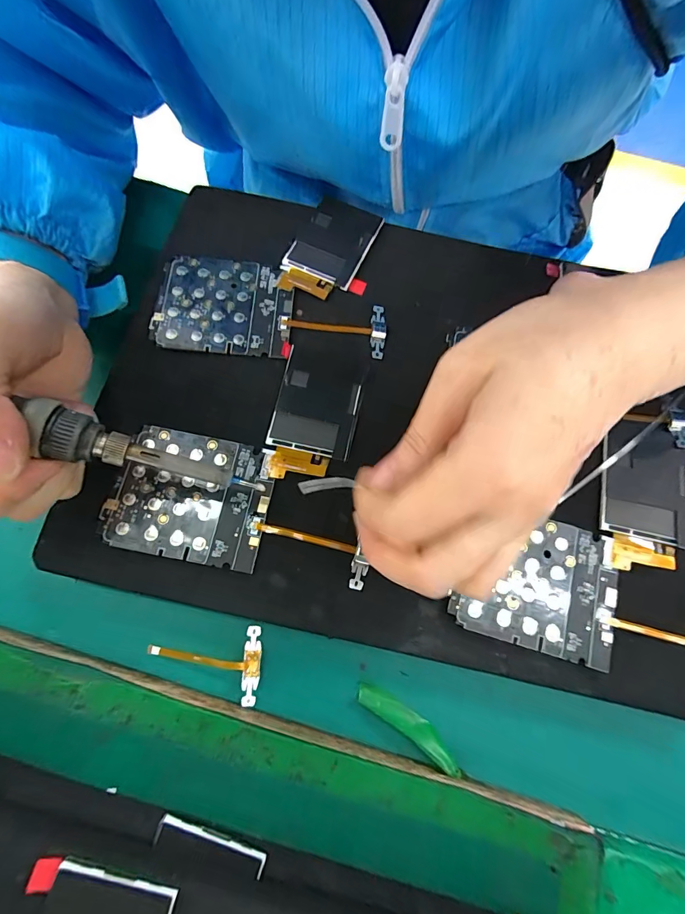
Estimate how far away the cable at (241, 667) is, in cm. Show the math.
Edges: (147, 653), (262, 653)
Physical size ≈ 5.7 cm
Apparent size = 262 − 147 = 115 px
Focal length ≈ 410 px
Depth = focal length × physical size / apparent size = 410 × 5.7 / 115 = 20.3 cm
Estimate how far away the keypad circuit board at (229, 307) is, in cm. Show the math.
Edges: (154, 307), (292, 307)
Physical size ≈ 8.0 cm
Apparent size = 292 − 154 = 138 px
Depth = focal length × physical size / apparent size = 410 × 8.0 / 138 = 23.8 cm
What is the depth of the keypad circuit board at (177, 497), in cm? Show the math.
Edges: (101, 508), (260, 539)
Physical size ≈ 8.0 cm
Apparent size = √((260 − 101)² + (539 − 508)²) = 162 px
Depth = focal length × physical size / apparent size = 410 × 8.0 / 162 = 20.2 cm
